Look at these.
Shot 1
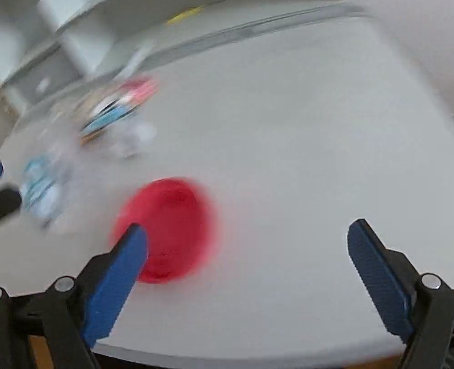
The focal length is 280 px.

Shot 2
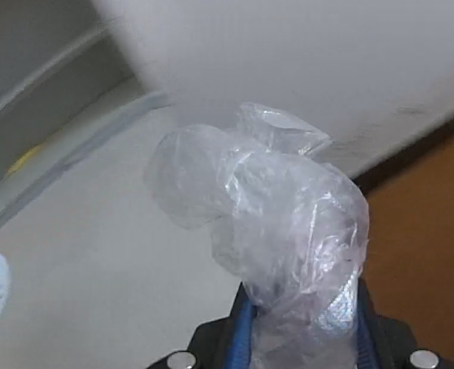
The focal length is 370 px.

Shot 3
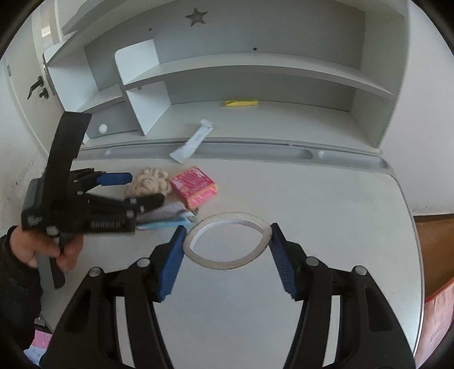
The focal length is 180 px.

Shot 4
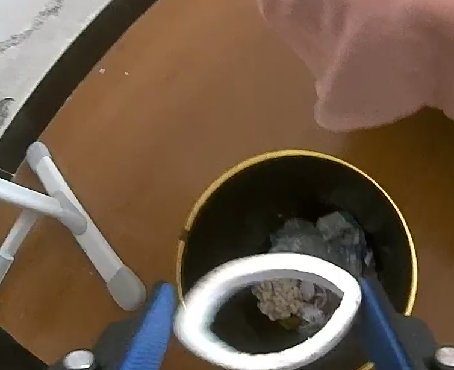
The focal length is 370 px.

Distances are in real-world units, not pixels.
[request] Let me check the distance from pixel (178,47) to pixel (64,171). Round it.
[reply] 39 centimetres
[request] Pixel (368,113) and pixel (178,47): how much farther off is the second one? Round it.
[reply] 45 centimetres
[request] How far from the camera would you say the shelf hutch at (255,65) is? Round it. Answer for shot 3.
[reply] 20 centimetres
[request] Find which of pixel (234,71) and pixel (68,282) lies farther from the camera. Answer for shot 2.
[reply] pixel (234,71)
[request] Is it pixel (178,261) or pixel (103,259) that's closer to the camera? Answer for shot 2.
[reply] pixel (178,261)
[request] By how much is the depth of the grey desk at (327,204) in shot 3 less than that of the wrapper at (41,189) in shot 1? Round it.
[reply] 8 centimetres
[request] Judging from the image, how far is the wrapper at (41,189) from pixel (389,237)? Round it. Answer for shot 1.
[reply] 35 centimetres
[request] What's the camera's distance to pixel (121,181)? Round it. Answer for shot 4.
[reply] 74 centimetres
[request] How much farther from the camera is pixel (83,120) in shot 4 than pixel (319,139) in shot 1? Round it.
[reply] 63 centimetres
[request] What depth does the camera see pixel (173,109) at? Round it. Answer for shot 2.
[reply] 45 centimetres
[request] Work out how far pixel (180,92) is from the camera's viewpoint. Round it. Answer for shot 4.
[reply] 76 centimetres
